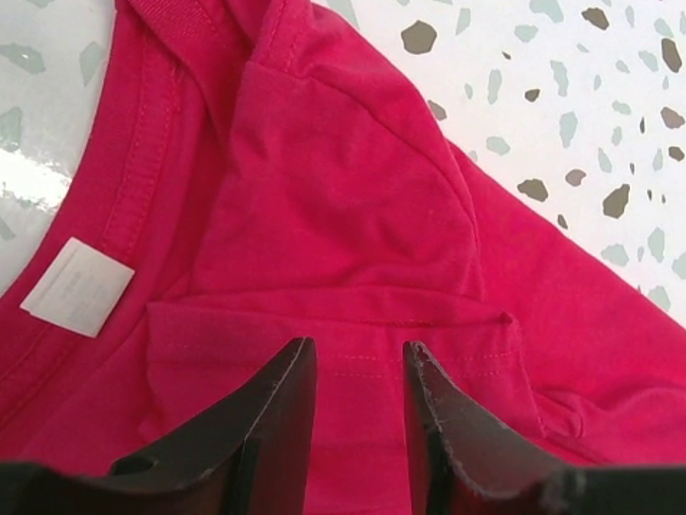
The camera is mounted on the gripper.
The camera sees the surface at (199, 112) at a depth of 20.3 cm.
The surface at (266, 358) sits 20.2 cm from the camera.
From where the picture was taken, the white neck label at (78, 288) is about 17.7 cm away.
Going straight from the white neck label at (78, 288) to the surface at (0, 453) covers 5.9 cm.
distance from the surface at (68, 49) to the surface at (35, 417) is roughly 12.2 cm
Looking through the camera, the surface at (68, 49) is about 19.7 cm away.
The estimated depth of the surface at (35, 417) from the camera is 18.6 cm.
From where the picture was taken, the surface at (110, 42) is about 20.2 cm away.
